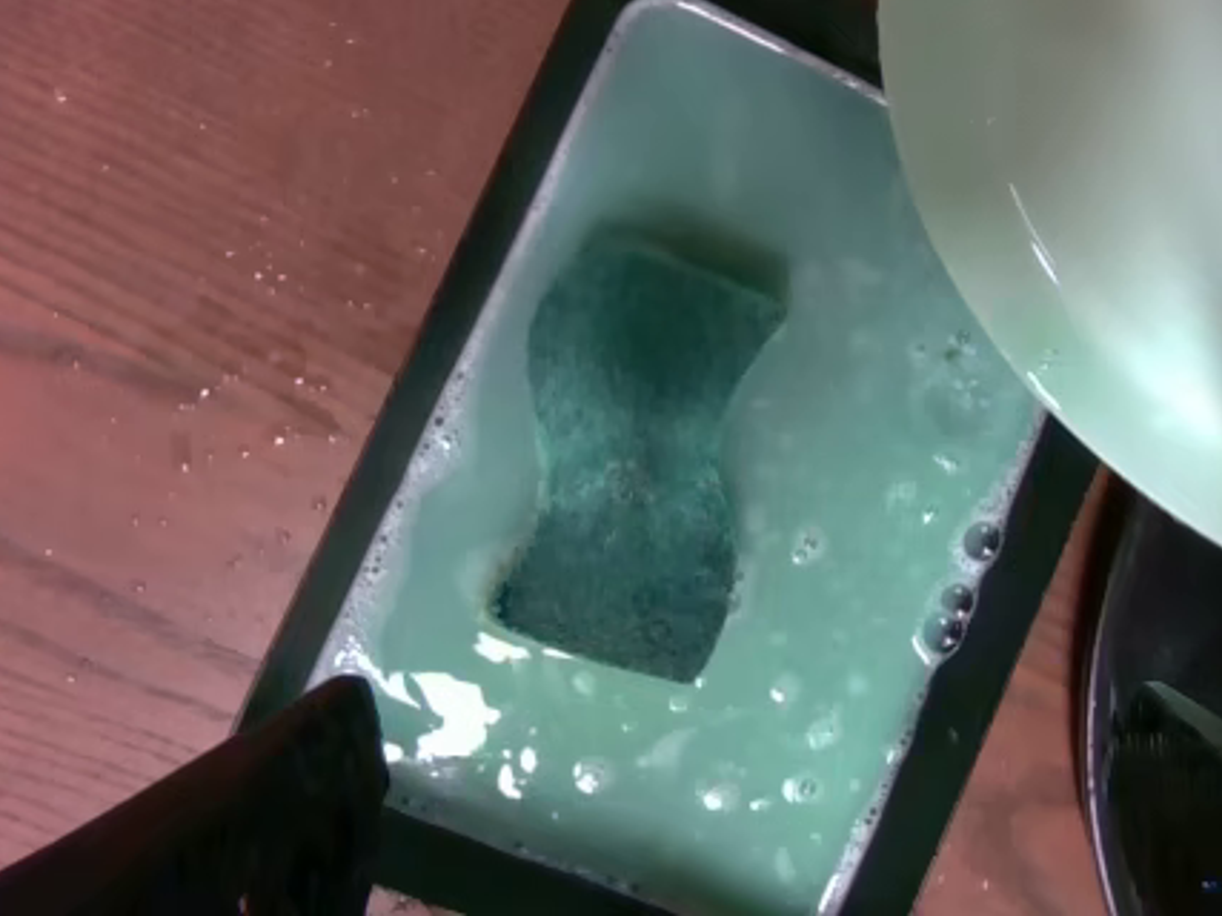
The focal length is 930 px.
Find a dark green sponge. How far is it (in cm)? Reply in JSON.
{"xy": [642, 459], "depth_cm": 27.8}
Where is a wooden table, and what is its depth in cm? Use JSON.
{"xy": [113, 316], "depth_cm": 26.7}
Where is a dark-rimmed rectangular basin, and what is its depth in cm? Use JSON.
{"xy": [445, 430], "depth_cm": 27.0}
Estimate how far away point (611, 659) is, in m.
0.276
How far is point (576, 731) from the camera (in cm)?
27.7
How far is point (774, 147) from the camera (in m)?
0.284
